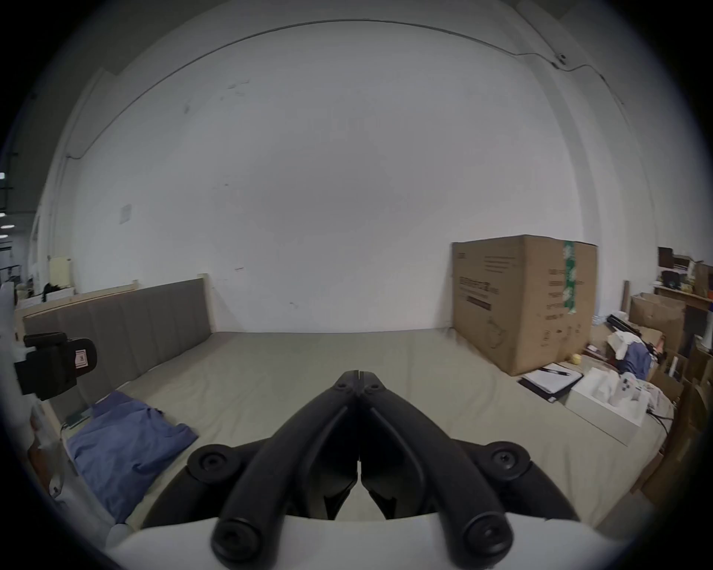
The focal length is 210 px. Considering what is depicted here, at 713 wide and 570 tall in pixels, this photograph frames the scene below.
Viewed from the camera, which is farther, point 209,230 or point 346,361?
point 209,230

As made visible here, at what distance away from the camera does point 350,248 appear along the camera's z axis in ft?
3.725

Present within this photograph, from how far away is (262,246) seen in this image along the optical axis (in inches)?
44.67

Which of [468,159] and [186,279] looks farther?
[186,279]

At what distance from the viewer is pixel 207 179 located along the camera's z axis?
107.1cm

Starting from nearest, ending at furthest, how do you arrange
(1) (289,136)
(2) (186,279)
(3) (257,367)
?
(3) (257,367) < (1) (289,136) < (2) (186,279)

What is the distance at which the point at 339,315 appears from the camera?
1.181 m

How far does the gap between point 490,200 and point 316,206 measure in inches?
41.32

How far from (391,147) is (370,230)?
526mm

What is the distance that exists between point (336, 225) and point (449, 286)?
28.72 inches

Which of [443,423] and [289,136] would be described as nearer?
[443,423]

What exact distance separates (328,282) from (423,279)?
0.529m

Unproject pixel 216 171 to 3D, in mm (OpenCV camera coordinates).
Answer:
(-919, -751, 1065)

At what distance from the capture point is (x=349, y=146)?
3.464 feet

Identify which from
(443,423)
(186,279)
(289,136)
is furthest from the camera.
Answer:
(186,279)

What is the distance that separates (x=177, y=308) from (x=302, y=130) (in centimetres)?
124.1

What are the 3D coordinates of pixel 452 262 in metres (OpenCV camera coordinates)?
(0.559, -0.131, 1.139)

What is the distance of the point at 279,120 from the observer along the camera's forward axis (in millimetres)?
1023

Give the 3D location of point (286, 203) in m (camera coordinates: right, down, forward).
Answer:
(-0.393, -0.467, 1.102)

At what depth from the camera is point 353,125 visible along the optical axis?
3.397ft

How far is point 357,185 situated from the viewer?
1.089 metres

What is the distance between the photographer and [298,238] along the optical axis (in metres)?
1.129

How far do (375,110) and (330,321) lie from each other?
1334mm
